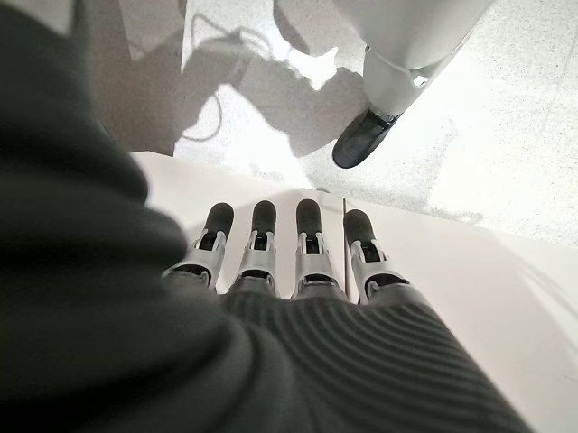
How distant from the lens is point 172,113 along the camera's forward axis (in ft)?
2.046

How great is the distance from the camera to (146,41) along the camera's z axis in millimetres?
595

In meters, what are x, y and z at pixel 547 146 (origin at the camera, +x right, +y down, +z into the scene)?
(0.530, -0.101, 0.556)

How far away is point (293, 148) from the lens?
23.95 inches

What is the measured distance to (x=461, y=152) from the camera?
576mm

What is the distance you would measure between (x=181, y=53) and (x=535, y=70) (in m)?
0.665

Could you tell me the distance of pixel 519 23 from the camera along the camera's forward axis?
508 mm

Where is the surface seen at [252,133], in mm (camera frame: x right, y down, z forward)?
(-37, -144, 609)

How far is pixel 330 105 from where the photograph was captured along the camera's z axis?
0.572 m

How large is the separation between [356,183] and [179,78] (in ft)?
1.435

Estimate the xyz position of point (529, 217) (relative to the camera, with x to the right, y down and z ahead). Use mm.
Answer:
(529, 37, 593)

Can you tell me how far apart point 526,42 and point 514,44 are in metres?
0.020

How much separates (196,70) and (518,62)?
0.604m

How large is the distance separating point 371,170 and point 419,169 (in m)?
0.093

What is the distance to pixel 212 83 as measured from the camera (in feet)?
1.950

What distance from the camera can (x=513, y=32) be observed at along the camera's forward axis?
0.513 meters

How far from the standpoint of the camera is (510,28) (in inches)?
20.15

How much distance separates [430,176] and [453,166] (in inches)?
1.81
